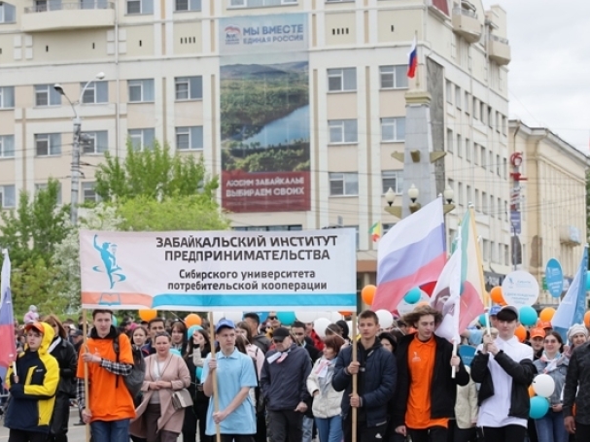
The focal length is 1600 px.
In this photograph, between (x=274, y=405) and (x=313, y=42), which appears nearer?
(x=274, y=405)

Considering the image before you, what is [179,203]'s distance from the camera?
6428 centimetres

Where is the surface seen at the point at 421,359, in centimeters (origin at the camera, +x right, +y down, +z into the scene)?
(105, 115, 1327)

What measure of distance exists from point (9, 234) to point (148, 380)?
1989 inches

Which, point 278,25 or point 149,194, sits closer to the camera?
point 149,194

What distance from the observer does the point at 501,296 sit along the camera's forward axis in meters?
25.8

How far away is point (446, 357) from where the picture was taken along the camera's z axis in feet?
43.3

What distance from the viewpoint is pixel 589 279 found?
21.1 meters

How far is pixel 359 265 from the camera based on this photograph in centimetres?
7792

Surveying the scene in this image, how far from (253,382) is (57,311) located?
148ft

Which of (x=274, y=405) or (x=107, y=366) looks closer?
(x=107, y=366)

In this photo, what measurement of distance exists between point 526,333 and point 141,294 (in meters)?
6.39

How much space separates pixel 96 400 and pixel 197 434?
8.47m

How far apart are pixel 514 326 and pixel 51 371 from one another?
4.17m

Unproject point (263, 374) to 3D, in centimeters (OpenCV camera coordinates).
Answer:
(-35, 171, 1782)

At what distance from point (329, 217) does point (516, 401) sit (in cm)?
6690

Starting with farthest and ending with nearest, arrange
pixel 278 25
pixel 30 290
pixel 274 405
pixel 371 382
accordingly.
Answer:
1. pixel 278 25
2. pixel 30 290
3. pixel 274 405
4. pixel 371 382

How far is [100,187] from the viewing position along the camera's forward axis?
224ft

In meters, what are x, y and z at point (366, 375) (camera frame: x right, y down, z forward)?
(0.61, 1.31, 13.53)

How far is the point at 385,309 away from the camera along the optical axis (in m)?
14.9

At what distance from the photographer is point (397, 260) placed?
14.8 m

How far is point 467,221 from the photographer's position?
585 inches

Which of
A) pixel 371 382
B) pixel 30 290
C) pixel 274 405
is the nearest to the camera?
pixel 371 382
